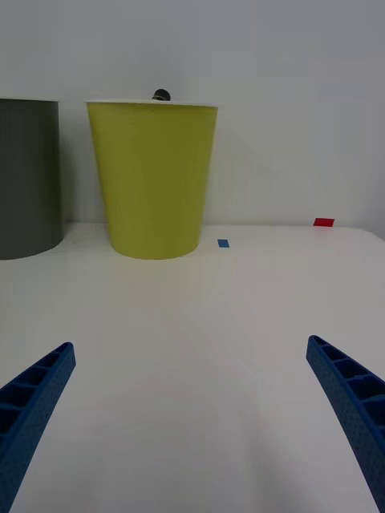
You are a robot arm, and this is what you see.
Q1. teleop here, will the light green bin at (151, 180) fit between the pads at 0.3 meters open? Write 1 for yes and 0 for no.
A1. 1

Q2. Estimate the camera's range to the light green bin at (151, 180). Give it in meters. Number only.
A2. 0.444

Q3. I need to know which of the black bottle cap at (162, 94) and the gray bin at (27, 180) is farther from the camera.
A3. black bottle cap

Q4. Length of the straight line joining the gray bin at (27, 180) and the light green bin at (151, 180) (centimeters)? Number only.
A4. 18.2

